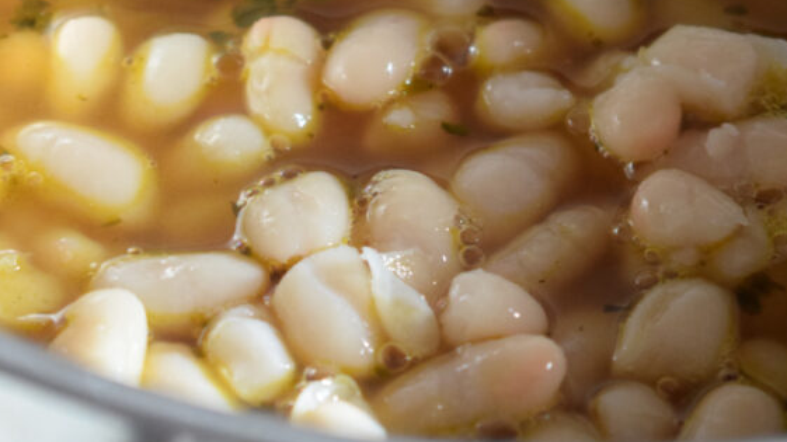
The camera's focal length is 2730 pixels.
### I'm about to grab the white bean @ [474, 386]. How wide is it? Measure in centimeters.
approximately 0.7cm

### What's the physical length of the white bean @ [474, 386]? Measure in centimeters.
approximately 1.8cm

